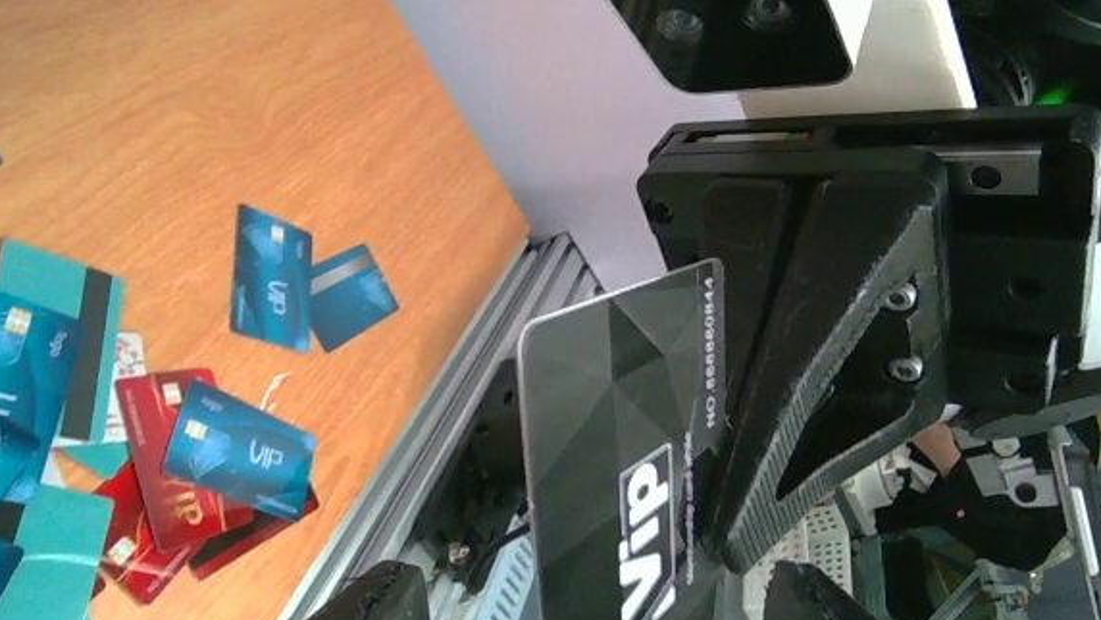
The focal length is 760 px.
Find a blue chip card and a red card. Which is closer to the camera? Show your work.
Blue chip card: pixel (270, 310), depth: about 45.1 cm
Red card: pixel (131, 561), depth: about 34.2 cm
Comparison: 34.2 < 45.1
Closer to the camera: red card
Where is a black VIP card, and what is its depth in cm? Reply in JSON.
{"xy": [624, 368], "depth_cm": 11.0}
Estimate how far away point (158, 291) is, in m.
0.393
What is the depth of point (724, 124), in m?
0.188
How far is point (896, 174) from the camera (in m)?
0.150
